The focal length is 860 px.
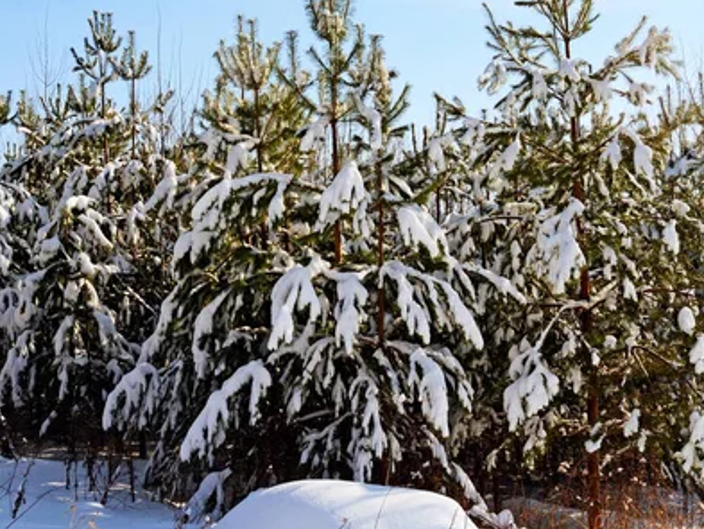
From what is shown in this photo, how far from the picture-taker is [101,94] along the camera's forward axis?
1170 centimetres

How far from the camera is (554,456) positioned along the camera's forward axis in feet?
40.4

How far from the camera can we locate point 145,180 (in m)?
10.9

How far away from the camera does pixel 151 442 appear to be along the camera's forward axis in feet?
43.9

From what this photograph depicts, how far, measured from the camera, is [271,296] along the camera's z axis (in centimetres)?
759

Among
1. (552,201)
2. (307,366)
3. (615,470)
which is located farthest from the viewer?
(615,470)

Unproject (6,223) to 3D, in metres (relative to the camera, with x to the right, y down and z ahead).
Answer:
(-4.61, -0.55, 11.42)

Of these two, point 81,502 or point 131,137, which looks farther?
point 131,137

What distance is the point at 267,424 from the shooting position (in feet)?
26.7

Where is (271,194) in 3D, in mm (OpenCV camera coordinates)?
(-700, -606, 7477)

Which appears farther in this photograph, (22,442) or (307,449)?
(22,442)

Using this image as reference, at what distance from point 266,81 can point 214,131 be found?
689mm

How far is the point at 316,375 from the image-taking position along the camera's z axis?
7706 mm

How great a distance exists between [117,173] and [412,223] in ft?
17.1

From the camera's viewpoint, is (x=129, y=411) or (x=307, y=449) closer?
(x=307, y=449)

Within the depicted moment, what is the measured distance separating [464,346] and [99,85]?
248 inches

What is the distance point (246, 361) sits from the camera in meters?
8.33

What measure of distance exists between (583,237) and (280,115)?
10.1 feet

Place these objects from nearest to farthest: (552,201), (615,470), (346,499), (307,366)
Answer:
(346,499), (307,366), (552,201), (615,470)

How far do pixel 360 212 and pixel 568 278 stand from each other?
6.51 ft

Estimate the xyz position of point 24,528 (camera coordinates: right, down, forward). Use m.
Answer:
(-2.35, 1.89, 6.13)

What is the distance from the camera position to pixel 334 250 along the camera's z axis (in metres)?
8.18

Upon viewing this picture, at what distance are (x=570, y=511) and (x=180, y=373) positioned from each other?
5.86 meters
